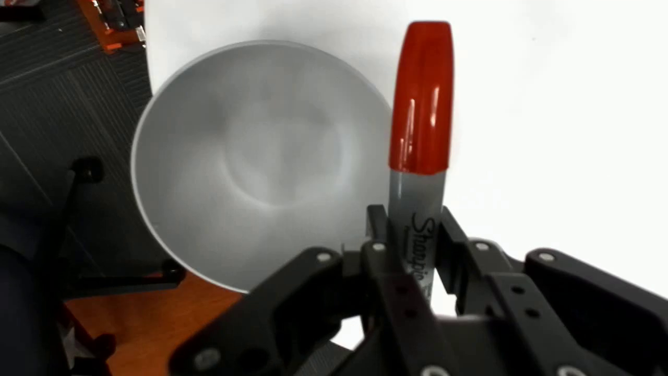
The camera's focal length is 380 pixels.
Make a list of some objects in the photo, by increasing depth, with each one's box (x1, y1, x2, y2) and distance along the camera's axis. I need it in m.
gray bowl: [131, 41, 391, 292]; 0.296 m
black office chair: [0, 158, 185, 376]; 0.710 m

